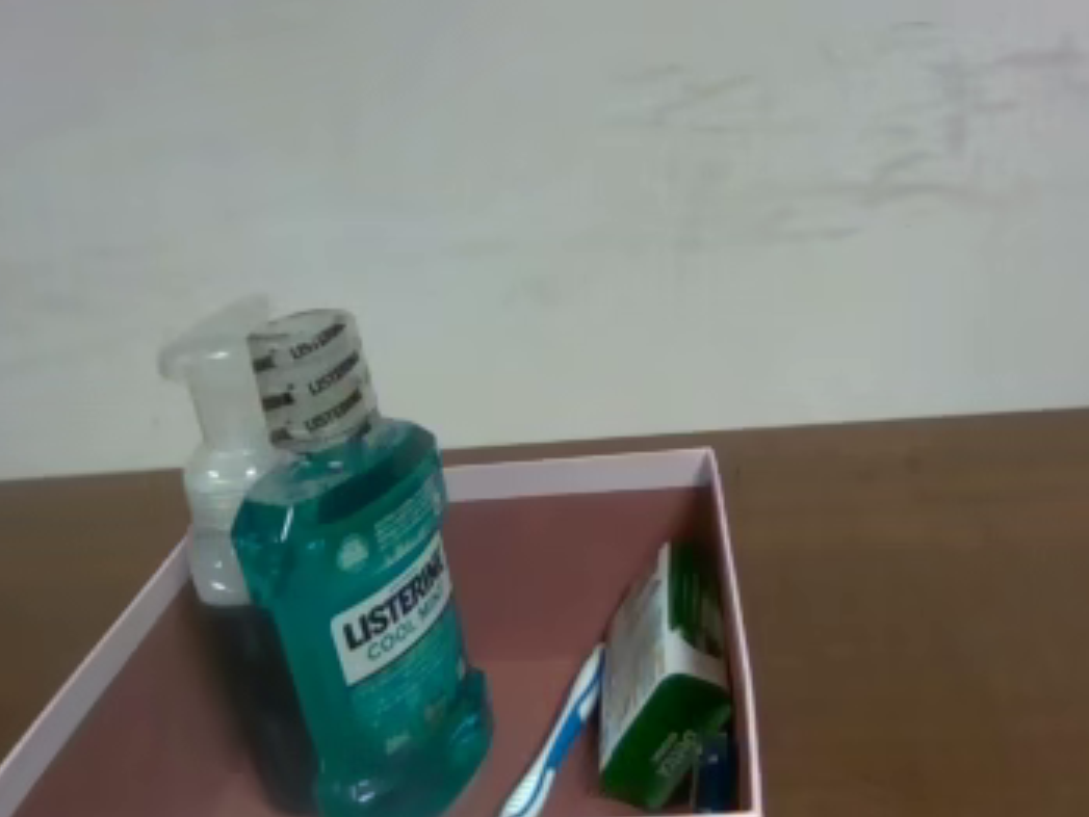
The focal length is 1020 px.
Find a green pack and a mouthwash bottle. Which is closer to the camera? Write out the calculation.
Green pack: at (663, 703), depth ≈ 32.0 cm
Mouthwash bottle: at (338, 541), depth ≈ 28.9 cm
Compare the depths: 28.9 < 32.0
Closer to the camera: mouthwash bottle
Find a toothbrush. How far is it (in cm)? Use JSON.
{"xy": [553, 749], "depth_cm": 37.2}
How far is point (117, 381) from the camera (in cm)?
66.2
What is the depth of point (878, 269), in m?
0.566
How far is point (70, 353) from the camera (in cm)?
65.6
